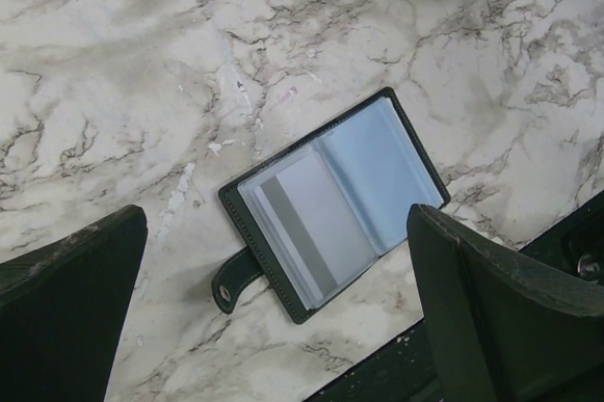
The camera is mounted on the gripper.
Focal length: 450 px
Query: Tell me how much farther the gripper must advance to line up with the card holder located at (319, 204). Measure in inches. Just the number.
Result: 3.6
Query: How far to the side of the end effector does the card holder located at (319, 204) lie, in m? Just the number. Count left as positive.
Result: -0.021
